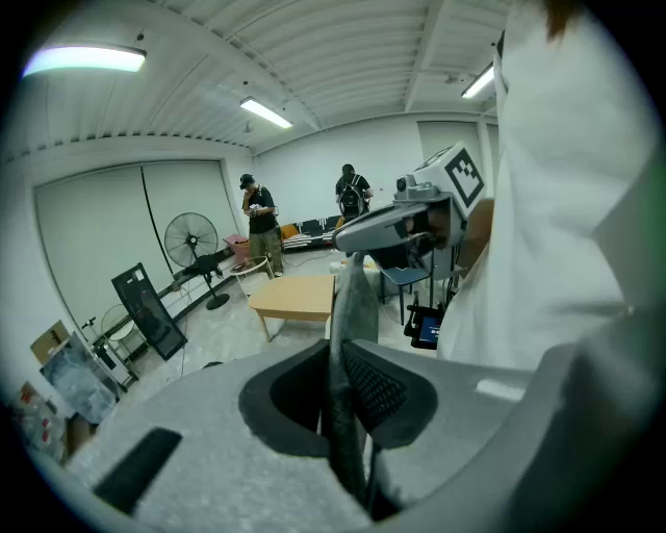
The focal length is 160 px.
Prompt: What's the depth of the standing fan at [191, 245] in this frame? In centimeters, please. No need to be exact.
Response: approximately 182 centimeters

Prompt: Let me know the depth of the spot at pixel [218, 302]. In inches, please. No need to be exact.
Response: approximately 85 inches

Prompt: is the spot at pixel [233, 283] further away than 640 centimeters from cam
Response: no

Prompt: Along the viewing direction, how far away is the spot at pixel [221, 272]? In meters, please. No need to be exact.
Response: approximately 2.76 meters

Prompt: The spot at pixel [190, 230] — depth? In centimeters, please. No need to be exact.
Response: approximately 181 centimeters

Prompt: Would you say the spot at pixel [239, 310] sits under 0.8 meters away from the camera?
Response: no

